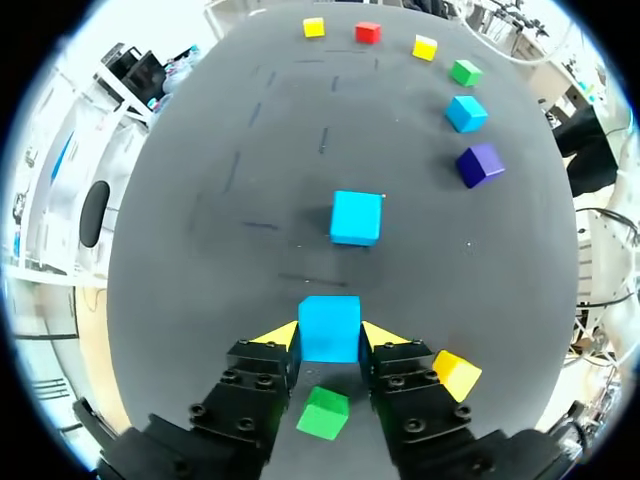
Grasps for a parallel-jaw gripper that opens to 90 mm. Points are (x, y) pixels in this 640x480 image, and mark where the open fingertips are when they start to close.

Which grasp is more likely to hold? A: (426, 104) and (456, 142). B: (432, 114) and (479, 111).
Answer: B

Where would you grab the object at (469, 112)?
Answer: [[443, 96], [484, 144]]

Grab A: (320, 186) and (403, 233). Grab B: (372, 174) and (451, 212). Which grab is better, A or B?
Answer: A

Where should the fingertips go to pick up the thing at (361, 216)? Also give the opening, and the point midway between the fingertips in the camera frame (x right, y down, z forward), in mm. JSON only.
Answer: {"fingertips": [[318, 221], [391, 226]], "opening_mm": 54, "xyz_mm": [19, -15, 154]}

